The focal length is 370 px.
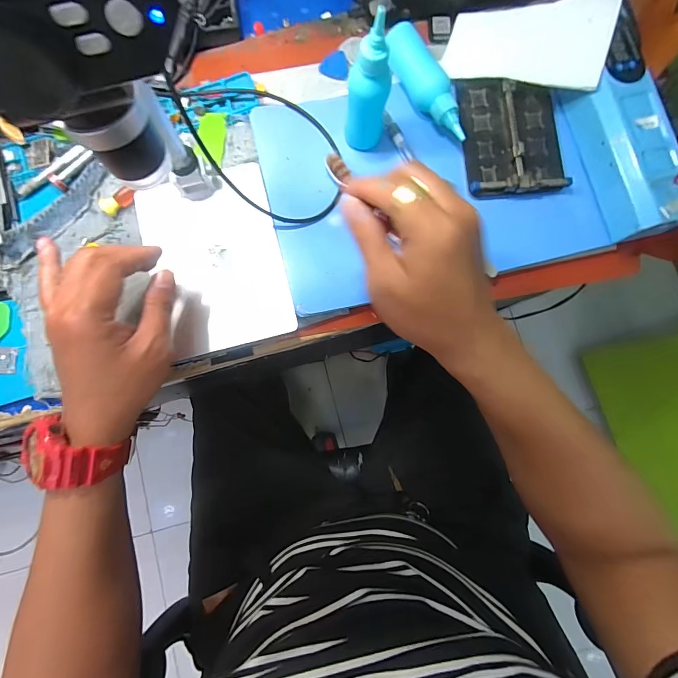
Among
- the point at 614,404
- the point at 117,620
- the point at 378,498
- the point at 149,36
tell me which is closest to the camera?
the point at 149,36

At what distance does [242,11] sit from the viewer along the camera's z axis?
0.384 meters

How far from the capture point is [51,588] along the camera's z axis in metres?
0.262

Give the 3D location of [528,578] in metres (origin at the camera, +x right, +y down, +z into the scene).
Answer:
(0.230, 0.291, 0.461)

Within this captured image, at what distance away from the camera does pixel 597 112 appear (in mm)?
327

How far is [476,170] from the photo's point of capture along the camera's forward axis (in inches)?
13.86

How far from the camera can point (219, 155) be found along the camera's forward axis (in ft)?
1.163

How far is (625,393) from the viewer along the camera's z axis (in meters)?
1.015

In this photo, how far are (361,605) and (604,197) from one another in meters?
0.427

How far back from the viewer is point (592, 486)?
0.956 ft

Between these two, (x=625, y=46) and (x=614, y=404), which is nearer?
(x=625, y=46)

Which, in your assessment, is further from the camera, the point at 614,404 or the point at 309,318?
the point at 614,404

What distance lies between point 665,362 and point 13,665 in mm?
1183

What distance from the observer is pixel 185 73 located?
0.370 meters

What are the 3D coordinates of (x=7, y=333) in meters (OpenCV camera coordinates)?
(-0.307, -0.005, 0.331)

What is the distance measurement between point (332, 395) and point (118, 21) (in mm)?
1051

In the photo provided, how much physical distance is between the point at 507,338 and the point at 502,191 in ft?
0.539

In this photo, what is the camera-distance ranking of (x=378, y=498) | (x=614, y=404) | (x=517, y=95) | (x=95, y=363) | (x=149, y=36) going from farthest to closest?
(x=614, y=404), (x=378, y=498), (x=517, y=95), (x=95, y=363), (x=149, y=36)

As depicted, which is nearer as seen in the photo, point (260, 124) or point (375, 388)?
point (260, 124)

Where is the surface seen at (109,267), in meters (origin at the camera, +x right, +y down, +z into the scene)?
(-0.161, -0.051, 0.252)

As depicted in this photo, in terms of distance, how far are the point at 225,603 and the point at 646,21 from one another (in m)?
0.951

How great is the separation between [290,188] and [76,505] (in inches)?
12.24

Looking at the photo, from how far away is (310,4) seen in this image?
1.283 ft
